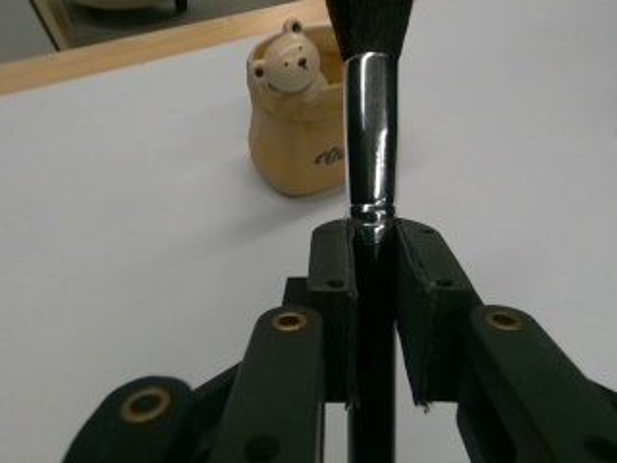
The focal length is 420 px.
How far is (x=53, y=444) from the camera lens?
0.187m

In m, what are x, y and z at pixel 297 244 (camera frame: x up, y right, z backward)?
(-0.007, -0.006, -0.251)

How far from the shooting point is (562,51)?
383 millimetres

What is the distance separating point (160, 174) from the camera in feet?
0.953

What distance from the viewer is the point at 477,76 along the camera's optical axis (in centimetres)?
35.9

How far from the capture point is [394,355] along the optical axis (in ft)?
0.295

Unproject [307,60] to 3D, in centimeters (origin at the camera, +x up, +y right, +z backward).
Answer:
(8.0, 0.0, -19.7)

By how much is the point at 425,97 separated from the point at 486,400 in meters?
0.315

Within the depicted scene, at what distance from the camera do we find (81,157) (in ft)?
0.996

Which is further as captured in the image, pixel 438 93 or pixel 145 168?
pixel 438 93

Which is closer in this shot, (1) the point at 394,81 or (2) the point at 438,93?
(1) the point at 394,81

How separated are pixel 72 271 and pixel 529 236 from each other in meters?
0.270

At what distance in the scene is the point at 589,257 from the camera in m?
0.239

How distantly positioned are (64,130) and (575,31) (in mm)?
478

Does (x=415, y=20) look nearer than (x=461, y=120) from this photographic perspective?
No

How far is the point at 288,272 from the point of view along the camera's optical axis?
0.782ft

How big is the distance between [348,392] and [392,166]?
46mm
